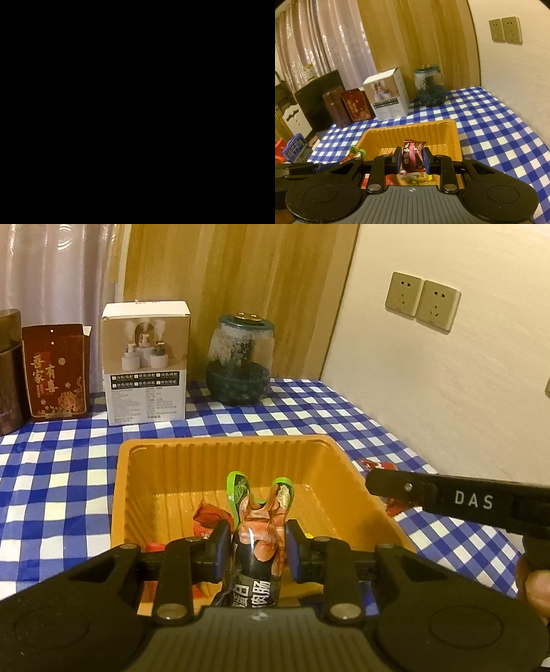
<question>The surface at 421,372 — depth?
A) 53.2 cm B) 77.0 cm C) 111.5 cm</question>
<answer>A</answer>
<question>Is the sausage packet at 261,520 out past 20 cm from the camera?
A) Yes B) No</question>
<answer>B</answer>
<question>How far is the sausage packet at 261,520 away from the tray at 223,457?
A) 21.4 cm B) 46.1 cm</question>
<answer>A</answer>
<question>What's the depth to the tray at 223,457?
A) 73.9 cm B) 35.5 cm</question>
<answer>B</answer>
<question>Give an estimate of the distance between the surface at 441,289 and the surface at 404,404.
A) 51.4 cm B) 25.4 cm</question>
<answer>B</answer>
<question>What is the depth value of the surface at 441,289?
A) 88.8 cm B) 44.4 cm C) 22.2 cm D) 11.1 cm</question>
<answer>B</answer>
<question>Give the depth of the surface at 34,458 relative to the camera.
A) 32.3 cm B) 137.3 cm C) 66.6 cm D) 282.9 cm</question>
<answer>A</answer>
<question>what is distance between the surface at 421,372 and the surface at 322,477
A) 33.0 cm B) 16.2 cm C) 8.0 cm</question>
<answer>A</answer>
